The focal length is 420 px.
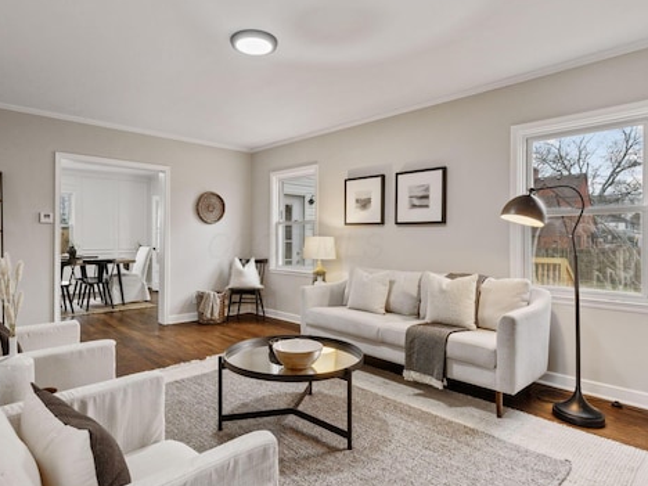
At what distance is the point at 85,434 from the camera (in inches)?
39.4

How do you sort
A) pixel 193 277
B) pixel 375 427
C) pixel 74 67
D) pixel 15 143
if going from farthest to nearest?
pixel 193 277
pixel 15 143
pixel 74 67
pixel 375 427

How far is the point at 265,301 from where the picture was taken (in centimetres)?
619

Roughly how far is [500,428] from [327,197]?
3.30 metres

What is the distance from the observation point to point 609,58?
3.22 meters

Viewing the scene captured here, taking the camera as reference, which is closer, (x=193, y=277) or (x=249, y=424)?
(x=249, y=424)

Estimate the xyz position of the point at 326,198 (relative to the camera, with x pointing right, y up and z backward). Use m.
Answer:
(0.01, 0.56, -5.31)

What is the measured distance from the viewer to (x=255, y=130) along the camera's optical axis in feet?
17.3

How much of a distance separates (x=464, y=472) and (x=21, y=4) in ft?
11.6

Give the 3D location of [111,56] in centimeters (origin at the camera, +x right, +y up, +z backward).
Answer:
(-159, 140, -305)

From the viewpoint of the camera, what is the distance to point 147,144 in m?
5.22

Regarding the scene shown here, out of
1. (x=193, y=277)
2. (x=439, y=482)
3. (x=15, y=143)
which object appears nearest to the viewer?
(x=439, y=482)

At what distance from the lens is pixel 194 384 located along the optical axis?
3233 millimetres

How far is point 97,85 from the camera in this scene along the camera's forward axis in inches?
143

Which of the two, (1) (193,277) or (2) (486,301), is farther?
(1) (193,277)

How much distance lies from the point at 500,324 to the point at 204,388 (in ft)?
7.08

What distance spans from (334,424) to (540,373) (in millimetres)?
1638

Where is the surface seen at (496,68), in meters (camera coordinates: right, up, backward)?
(1.35, 1.38, -3.45)

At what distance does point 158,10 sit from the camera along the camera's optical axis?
8.05 feet

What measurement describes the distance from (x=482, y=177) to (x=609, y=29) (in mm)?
1365

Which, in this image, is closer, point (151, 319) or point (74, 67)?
point (74, 67)

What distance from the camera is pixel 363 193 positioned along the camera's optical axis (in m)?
4.87

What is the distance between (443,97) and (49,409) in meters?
3.97
